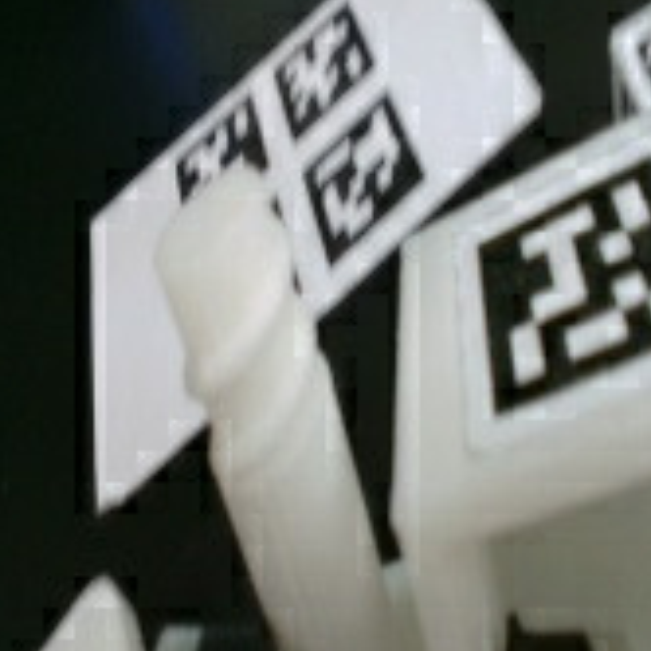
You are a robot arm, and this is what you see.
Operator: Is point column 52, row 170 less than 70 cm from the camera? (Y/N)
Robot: Y
